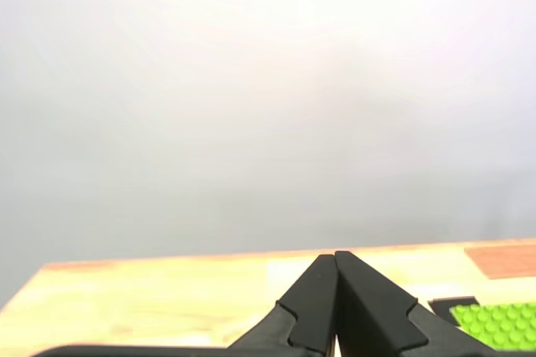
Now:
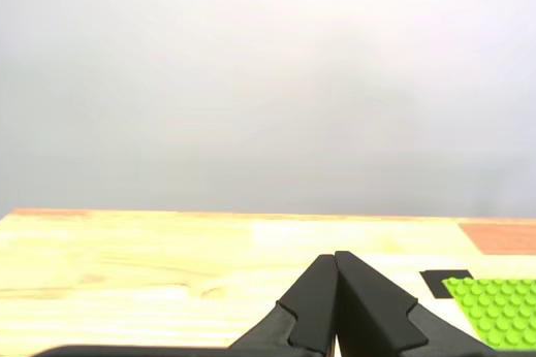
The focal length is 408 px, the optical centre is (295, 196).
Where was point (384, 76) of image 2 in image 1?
[384, 103]
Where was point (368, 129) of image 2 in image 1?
[372, 154]
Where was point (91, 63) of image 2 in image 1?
[104, 113]
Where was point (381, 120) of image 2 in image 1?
[384, 145]
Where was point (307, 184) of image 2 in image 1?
[317, 211]
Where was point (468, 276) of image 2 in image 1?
[474, 302]
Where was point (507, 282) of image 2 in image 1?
[512, 306]
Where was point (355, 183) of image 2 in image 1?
[364, 207]
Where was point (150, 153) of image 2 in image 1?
[164, 193]
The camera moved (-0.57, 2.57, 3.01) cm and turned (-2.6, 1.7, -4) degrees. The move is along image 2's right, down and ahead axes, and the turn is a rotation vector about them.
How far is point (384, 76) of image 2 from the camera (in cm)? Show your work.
Same point in image 1: (384, 103)
Lens distortion: small
With the camera's turn undone = (384, 103) rotated by (2.6, -1.7, 4) degrees = (379, 90)
Parallax in y = 90 - 76 = 14 px
Pixels from centre = 90 - 196 = -106 px
Depth = (focal length * move down - pixels from centre * move ahead) / parallax = (408 * 2.57 - (-106) * 3.01) / 14 = (1048.56 - (-319.06)) / 14 = 1367.62 / 14 = 97.7 cm
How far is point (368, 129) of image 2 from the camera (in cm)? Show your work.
Same point in image 1: (372, 154)
Lens distortion: small
With the camera's turn undone = (372, 154) rotated by (2.6, -1.7, 4) degrees = (363, 141)
Parallax in y = 141 - 129 = 12 px
Pixels from centre = 141 - 196 = -55 px
Depth = (focal length * move down - pixels from centre * move ahead) / parallax = (408 * 2.57 - (-55) * 3.01) / 12 = (1048.56 - (-165.55)) / 12 = 1214.11 / 12 = 101.2 cm
